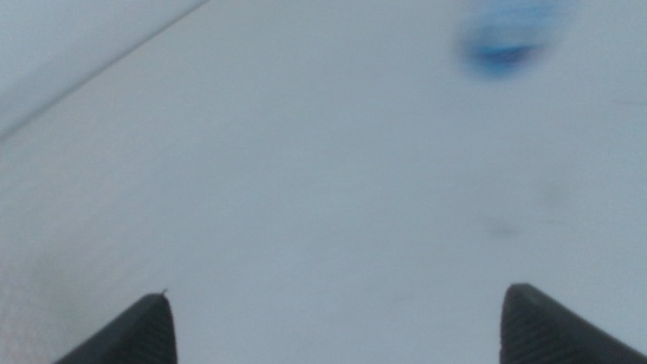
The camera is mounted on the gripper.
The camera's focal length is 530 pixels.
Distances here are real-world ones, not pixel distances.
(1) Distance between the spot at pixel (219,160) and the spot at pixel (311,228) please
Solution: 0.114 m.
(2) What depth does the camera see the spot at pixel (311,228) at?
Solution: 0.469 m.
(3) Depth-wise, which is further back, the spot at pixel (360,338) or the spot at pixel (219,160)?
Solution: The spot at pixel (219,160).
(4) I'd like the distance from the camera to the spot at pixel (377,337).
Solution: 0.430 m.
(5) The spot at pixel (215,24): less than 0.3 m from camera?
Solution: No.
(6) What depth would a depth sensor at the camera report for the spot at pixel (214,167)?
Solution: 0.505 m.
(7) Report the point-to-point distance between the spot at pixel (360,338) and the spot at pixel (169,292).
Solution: 0.172 m.
